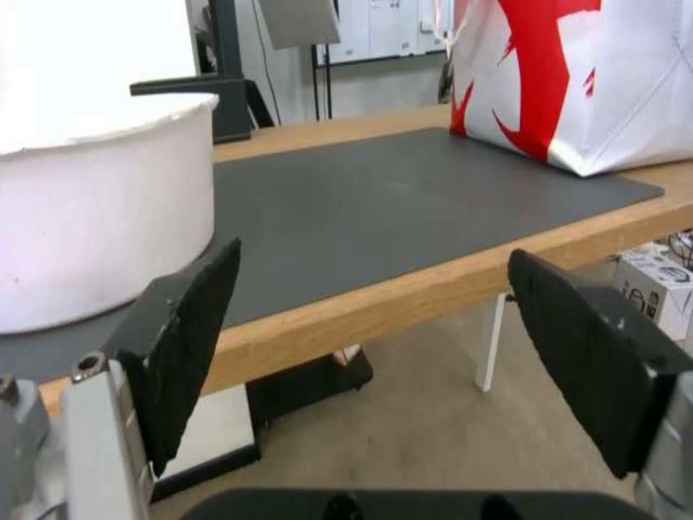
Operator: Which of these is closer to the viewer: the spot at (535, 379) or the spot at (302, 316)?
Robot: spot at (302, 316)
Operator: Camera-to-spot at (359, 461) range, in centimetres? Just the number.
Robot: 107.4
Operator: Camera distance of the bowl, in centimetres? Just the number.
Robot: 21.0
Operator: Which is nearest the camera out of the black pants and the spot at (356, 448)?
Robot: Not in frame.
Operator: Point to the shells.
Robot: Not in frame.
